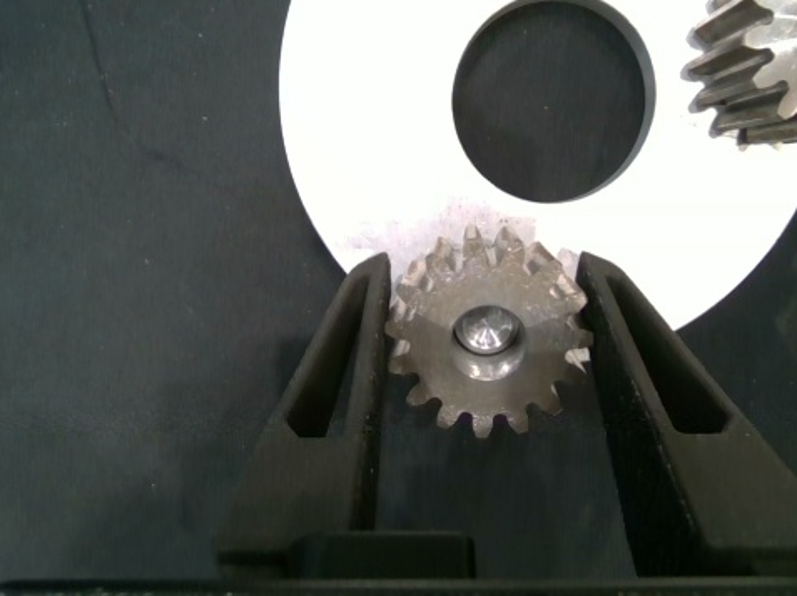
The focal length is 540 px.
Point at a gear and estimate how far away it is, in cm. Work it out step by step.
Pixel: (485, 328)
Opposite edges: (438, 417), (539, 245)
Span in pixels = √((539 - 438)² + (417 - 245)²) = 199 px
Actual span ≈ 4.0 cm
Depth = focal length · actual span / span in pixels = 540 · 4.0 / 199 = 10.9 cm
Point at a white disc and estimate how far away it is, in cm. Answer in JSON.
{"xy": [685, 217], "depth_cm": 13.8}
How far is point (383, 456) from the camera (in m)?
0.16
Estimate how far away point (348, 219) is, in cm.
13.8
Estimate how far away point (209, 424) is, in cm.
16.1
